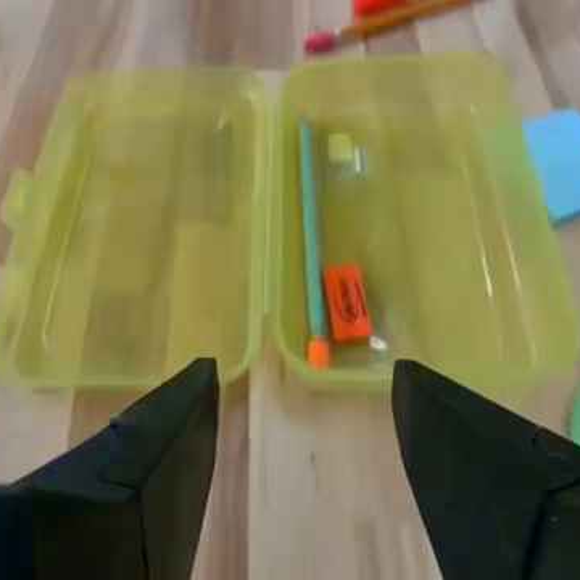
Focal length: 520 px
1. Under 0.1 metres from my fingertips to the teal pencil seen at [310, 210]?
No
